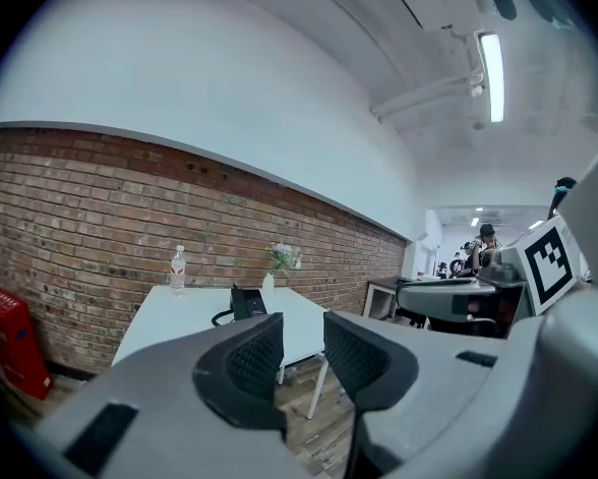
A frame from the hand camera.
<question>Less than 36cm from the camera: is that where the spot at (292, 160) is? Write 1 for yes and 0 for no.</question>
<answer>0</answer>
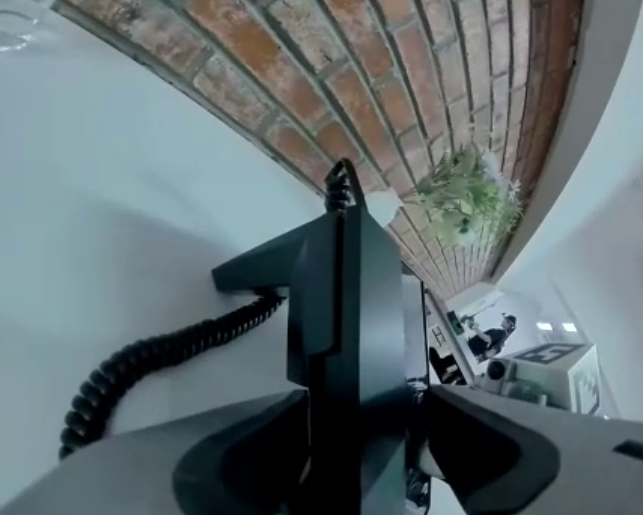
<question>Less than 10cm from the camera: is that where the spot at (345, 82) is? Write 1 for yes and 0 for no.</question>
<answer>0</answer>
